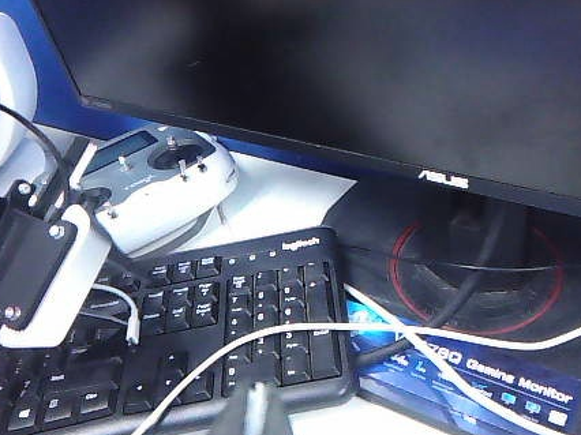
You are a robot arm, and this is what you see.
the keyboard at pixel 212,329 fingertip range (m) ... 0.35
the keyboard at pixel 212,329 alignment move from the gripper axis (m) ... left by 0.07, then down by 0.25
